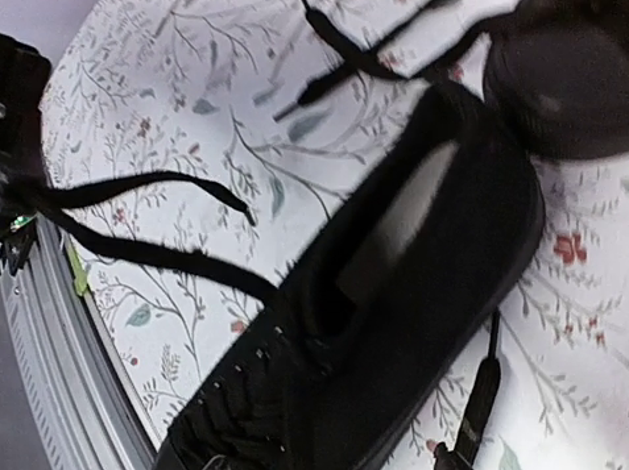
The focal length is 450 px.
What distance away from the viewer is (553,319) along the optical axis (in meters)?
0.157

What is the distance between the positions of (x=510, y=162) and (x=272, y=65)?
19.4 centimetres

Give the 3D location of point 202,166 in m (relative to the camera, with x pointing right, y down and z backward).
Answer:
(-0.076, -0.046, -0.295)

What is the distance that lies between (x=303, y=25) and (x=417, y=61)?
94 millimetres

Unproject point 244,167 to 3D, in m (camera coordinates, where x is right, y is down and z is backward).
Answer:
(-0.043, -0.041, -0.271)

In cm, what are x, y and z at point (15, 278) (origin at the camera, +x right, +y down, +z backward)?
(-36.3, 5.0, -46.0)

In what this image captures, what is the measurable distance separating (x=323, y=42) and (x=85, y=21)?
486mm

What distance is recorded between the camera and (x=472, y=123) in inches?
4.88

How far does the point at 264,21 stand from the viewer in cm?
30.0

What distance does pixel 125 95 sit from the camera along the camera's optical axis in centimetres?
39.2

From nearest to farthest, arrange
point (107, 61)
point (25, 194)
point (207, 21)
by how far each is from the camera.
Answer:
point (25, 194), point (207, 21), point (107, 61)

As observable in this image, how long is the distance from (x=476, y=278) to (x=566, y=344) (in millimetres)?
53

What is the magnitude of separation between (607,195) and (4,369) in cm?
59.7

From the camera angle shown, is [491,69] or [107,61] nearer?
[491,69]

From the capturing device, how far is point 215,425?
17.5cm

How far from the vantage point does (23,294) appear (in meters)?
0.432

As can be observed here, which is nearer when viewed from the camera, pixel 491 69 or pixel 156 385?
pixel 491 69

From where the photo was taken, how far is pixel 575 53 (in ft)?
0.425

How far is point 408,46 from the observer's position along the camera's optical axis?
0.225 meters

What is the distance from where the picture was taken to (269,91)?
27.6 centimetres

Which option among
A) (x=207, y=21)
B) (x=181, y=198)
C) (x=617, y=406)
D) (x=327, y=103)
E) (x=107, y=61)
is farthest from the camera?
(x=107, y=61)

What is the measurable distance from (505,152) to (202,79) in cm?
25.7
